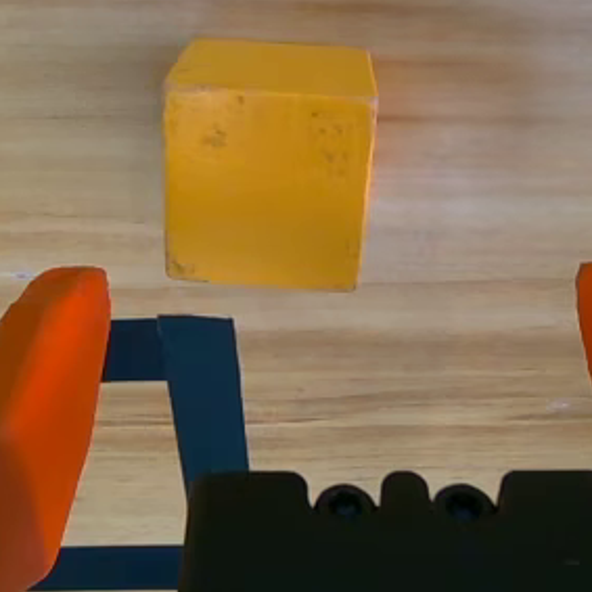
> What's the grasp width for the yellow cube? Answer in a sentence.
Edge to edge, the yellow cube spans 0.038 meters.
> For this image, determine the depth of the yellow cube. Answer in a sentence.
The z-distance from the camera to the yellow cube is 0.149 meters.
